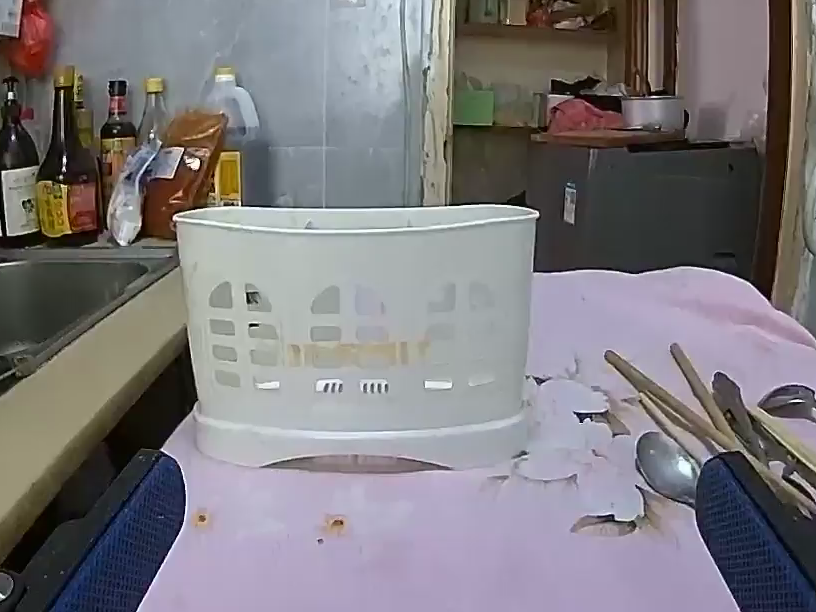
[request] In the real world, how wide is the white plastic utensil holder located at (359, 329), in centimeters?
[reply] 17.6 centimeters.
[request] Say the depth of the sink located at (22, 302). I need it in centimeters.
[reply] 71.7 centimeters.
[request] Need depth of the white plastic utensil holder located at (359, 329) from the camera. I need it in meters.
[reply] 0.286 meters.
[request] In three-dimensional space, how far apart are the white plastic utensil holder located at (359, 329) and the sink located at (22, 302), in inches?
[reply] 27.2 inches.
